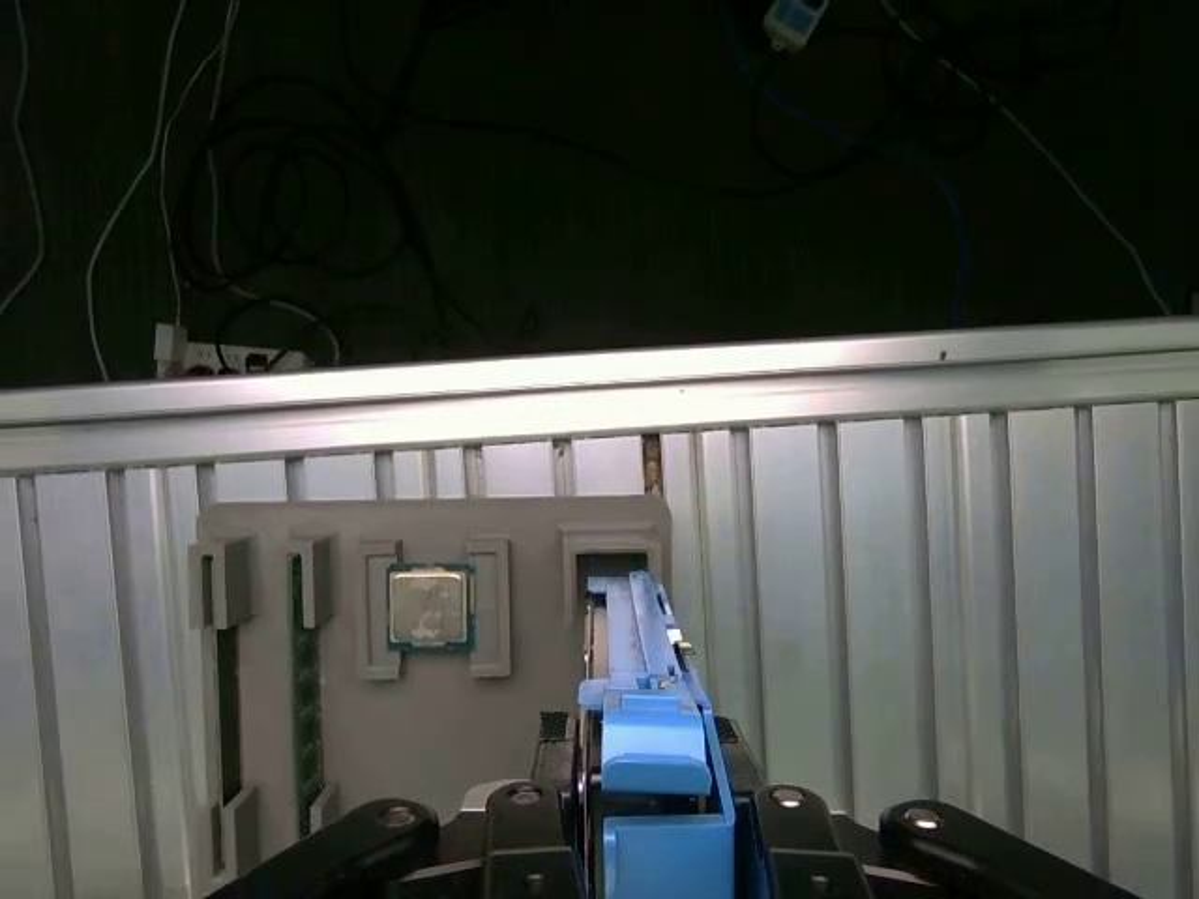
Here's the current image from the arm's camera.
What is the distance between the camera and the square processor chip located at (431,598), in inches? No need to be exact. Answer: 12 in
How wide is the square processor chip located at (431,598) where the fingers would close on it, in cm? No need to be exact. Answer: 3 cm
